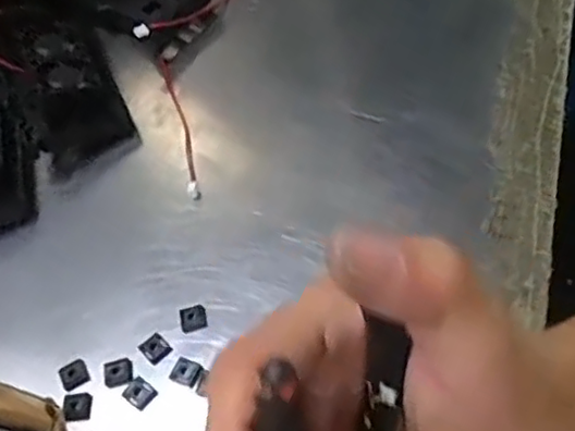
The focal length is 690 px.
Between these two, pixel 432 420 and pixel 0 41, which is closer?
pixel 432 420

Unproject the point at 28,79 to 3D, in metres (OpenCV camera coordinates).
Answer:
(-0.173, -0.091, 0.492)

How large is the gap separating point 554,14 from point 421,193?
19.3cm

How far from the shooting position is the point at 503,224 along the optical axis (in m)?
0.388

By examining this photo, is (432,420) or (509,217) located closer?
(432,420)

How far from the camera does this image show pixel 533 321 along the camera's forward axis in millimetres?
358

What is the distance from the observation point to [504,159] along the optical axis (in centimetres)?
41.8

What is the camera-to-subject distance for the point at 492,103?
44.1 cm

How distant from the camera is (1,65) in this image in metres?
0.508

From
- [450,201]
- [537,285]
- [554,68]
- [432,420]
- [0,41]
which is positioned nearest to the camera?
[432,420]

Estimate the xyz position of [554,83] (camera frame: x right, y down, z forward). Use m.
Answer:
(0.178, -0.088, 0.447)

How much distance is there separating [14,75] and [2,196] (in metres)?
0.090

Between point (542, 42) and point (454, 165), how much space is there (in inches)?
5.15

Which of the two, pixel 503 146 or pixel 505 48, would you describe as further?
pixel 505 48

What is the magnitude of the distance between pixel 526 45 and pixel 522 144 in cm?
9.5

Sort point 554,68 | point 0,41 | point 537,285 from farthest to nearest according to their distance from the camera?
point 0,41 > point 554,68 > point 537,285

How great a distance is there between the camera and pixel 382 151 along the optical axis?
44.1cm

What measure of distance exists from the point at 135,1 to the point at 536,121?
317 millimetres

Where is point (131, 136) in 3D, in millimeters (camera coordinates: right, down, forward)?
(-107, -54, 495)

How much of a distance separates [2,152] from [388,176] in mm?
249

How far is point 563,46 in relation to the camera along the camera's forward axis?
46.9 centimetres

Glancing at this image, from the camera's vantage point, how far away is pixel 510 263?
14.79 inches

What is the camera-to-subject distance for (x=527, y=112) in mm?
434
